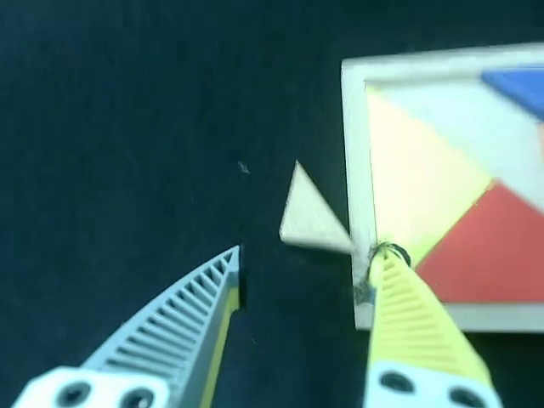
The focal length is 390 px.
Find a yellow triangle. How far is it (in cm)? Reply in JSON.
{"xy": [310, 224], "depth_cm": 17.0}
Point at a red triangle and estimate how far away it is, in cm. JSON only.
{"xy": [486, 261], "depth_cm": 15.2}
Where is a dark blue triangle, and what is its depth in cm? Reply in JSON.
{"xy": [520, 84], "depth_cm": 17.6}
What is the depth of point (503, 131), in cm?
17.1
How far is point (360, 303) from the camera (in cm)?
15.6
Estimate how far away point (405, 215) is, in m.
0.16
